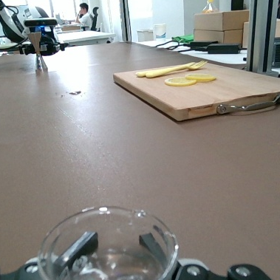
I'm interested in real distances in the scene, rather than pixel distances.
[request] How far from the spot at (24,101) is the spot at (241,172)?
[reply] Straight line: 17.6 inches.
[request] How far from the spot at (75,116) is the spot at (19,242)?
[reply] Straight line: 10.8 inches.
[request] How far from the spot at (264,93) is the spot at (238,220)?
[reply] Straight line: 11.1 inches.
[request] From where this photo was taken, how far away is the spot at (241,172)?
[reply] Somewhere near 10.2 inches.
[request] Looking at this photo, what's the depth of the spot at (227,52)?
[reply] Its depth is about 39.1 inches.
